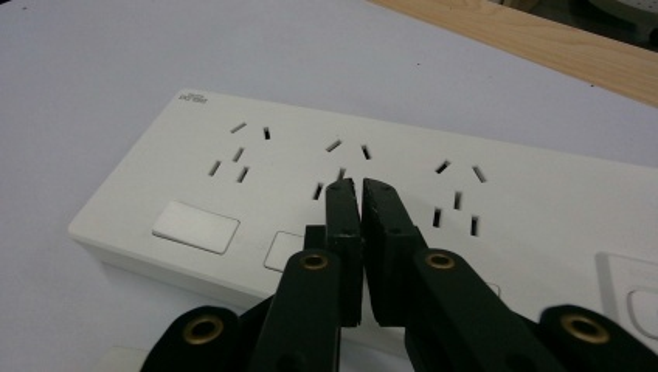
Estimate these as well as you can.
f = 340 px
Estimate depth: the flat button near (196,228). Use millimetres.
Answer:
120 millimetres
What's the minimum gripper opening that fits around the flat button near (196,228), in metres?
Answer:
0.014 metres
